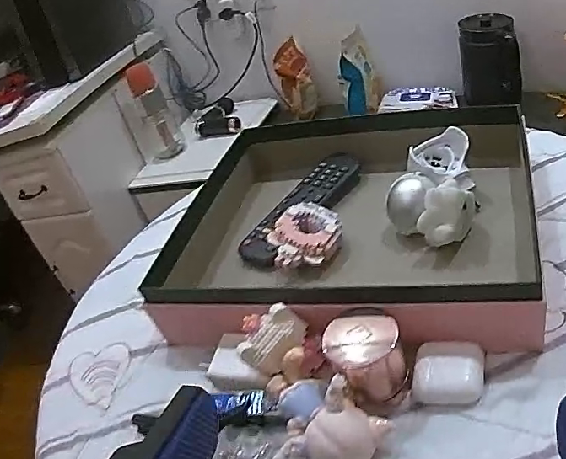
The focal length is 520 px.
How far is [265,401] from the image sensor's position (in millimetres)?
318

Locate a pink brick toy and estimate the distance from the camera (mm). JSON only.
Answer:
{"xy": [310, 235], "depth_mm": 410}

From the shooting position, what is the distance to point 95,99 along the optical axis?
122.2cm

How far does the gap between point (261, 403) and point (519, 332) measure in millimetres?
167

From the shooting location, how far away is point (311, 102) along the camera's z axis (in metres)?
1.350

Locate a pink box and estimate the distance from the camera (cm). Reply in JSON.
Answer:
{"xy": [344, 319], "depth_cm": 30.5}

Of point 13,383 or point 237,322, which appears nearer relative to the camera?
point 237,322

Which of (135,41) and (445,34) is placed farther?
(135,41)

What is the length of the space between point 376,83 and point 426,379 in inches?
44.06

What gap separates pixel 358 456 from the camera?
0.262 m

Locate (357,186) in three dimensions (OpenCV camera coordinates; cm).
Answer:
(7.0, -4.1, 49.0)

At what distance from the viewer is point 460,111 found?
17.93 inches

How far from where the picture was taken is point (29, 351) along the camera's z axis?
5.424 feet

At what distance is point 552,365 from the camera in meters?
0.280

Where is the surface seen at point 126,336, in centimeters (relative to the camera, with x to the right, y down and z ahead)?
(-13.5, 8.8, 42.5)

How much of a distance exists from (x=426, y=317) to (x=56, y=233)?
1.209m

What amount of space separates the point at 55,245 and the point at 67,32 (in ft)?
1.810

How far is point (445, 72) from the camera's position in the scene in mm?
1246

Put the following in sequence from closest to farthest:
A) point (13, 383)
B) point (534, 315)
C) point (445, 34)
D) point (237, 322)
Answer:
point (534, 315)
point (237, 322)
point (445, 34)
point (13, 383)

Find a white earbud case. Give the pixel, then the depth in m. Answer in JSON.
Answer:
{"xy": [450, 374], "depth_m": 0.285}

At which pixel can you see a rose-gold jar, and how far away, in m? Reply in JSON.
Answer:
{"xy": [365, 357], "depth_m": 0.280}
